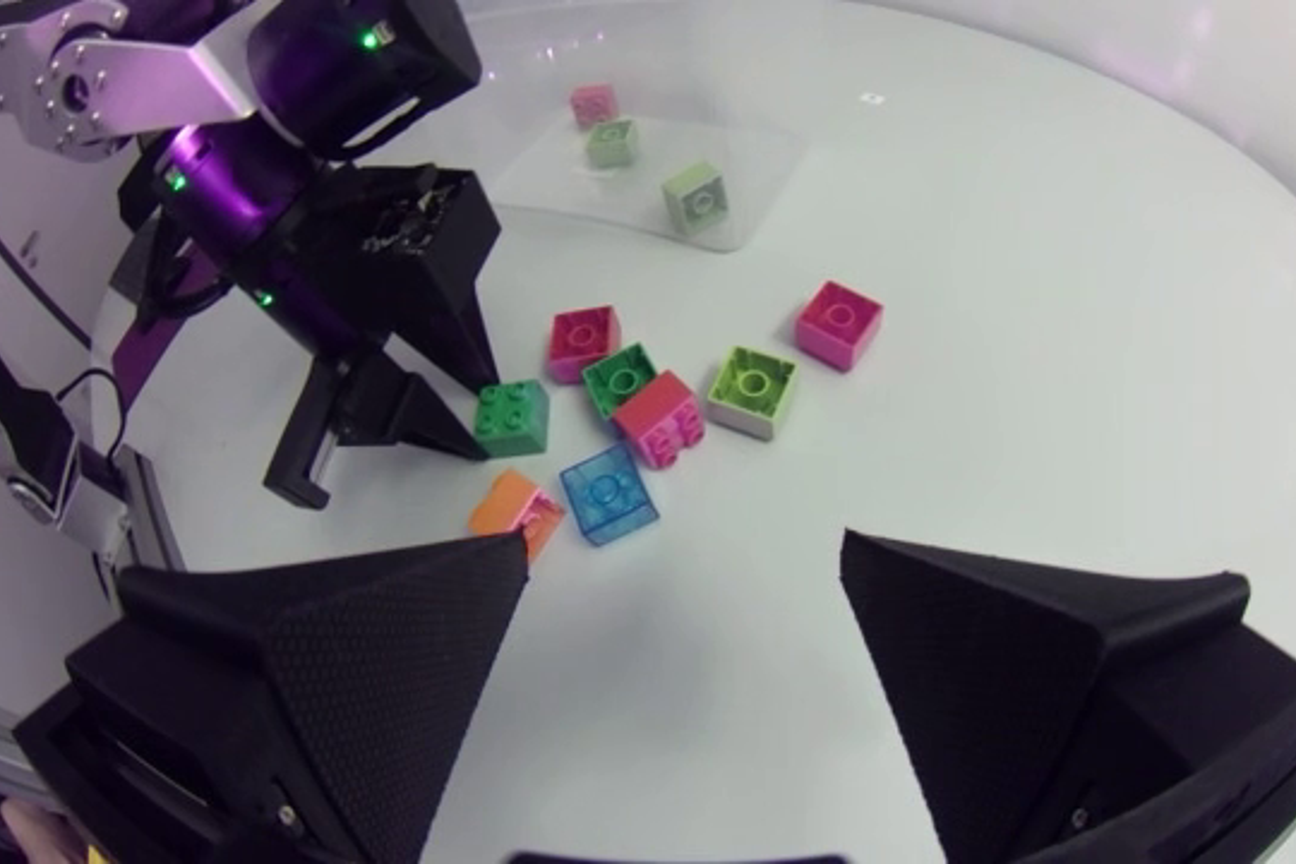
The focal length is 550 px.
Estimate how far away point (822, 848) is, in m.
0.153
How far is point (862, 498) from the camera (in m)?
0.225
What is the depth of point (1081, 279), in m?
0.265
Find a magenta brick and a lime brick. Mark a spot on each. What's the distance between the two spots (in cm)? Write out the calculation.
Magenta brick: at (838, 322), depth ~ 25.8 cm
Lime brick: at (752, 392), depth ~ 24.8 cm
Difference in the image plane ~ 5.6 cm
Depth difference = 25.8 - 24.8 = 1.0 cm
Total distance = sqrt(difference in the image plane**2 + depth difference**2) = sqrt(5.6**2 + 1.0**2) = 5.7 cm
